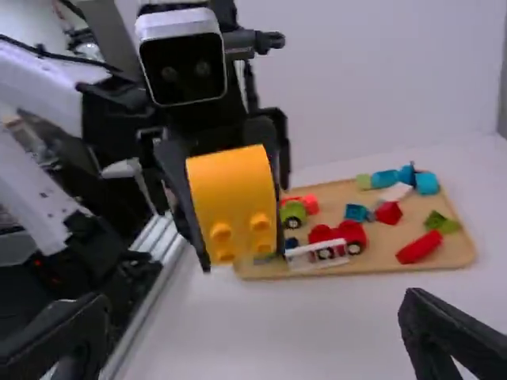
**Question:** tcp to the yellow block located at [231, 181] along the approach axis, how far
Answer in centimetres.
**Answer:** Around 3.8 centimetres forward.

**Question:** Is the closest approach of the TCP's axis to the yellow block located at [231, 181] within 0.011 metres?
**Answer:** No

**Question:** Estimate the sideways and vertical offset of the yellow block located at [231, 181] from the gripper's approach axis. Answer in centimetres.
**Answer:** It's 0.9 centimetres left and 2.5 centimetres up in the gripper's frame.

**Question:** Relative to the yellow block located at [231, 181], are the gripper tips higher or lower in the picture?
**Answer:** The gripper tips are lower in the picture.

